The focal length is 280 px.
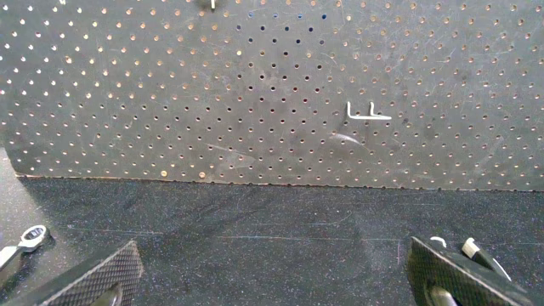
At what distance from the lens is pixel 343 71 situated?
311 millimetres

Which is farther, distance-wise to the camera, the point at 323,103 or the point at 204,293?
the point at 323,103

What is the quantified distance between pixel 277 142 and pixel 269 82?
7.7cm

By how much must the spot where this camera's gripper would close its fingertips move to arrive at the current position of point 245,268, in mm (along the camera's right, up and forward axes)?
(-20, -74, 168)

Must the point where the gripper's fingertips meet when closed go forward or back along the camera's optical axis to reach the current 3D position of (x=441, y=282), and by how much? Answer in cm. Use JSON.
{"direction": "back", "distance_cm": 2.3}

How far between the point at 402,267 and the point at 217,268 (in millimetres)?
181

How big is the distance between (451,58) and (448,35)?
0.084ft

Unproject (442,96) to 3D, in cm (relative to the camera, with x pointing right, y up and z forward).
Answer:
(20.7, 6.7, 32.0)

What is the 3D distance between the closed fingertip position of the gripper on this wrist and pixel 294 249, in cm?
20.1

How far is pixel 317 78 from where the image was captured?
0.315 m

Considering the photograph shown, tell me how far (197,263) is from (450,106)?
0.334 metres

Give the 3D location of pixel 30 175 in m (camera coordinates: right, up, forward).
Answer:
(-0.327, -0.030, 0.379)

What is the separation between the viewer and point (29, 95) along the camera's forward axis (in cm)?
33.1

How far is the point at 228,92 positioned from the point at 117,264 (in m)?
0.261

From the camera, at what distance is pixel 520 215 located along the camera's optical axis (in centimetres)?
33.6

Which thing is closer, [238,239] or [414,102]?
[238,239]

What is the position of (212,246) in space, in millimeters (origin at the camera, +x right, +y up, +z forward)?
(-56, -96, 286)

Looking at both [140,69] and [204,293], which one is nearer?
[204,293]

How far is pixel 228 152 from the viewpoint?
1.176 feet

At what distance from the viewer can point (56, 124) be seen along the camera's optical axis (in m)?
0.346

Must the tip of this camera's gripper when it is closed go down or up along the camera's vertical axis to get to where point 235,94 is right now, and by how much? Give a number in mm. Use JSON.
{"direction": "up", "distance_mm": 105}

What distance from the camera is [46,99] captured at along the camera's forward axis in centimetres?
33.2

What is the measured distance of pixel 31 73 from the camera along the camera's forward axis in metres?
0.319

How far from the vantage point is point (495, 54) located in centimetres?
29.8

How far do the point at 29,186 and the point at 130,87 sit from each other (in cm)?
20.1

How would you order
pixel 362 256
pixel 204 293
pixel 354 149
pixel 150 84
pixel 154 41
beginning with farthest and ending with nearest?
pixel 354 149 > pixel 150 84 > pixel 154 41 > pixel 362 256 > pixel 204 293

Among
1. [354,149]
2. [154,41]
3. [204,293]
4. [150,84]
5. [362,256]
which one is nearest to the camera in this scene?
[204,293]
